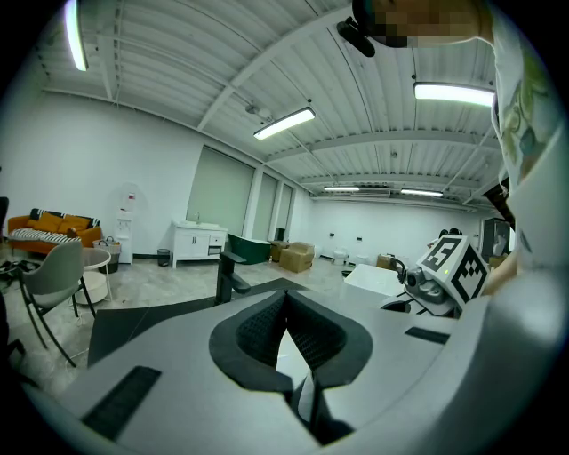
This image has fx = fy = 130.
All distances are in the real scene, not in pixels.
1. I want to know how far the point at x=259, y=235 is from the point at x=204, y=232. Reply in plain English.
About 216 cm apart.
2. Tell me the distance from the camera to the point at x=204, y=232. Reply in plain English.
The point at x=204, y=232 sits about 245 cm away.
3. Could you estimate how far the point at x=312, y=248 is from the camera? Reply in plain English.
Around 408 cm.
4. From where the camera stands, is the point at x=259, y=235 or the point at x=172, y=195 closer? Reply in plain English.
The nearer one is the point at x=172, y=195.
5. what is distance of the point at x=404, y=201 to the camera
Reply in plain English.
386 cm.
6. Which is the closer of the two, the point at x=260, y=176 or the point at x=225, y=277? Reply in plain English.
The point at x=225, y=277, I think.
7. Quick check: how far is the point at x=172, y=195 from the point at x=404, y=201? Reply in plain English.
Straight line: 683 cm.
